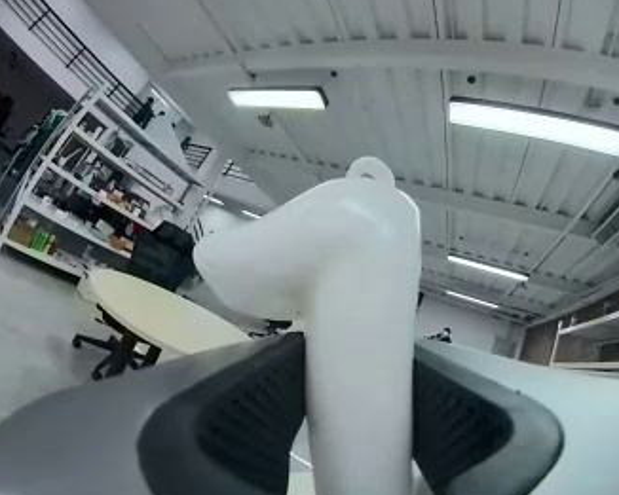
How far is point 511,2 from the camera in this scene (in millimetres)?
954

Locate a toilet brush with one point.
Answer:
[356, 285]

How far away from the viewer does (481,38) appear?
4.099 ft

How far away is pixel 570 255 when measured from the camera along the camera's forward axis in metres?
3.026

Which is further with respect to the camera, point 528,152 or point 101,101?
point 101,101

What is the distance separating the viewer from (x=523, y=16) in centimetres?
98.7

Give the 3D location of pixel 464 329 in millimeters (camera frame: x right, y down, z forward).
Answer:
(3412, 1944, 5882)

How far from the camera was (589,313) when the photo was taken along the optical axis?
3451 mm

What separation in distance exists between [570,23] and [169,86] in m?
4.212

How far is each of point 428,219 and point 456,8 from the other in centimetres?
316.2

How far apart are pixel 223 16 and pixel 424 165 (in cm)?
253.1

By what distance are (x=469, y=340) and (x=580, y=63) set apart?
6150mm

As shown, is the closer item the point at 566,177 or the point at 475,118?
the point at 475,118

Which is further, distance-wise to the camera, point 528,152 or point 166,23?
point 166,23

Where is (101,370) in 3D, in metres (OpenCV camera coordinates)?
(-1.409, 0.876, 1.722)

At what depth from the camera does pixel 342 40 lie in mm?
1774

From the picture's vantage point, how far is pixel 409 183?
10.782ft

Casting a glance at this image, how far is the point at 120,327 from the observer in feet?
5.398
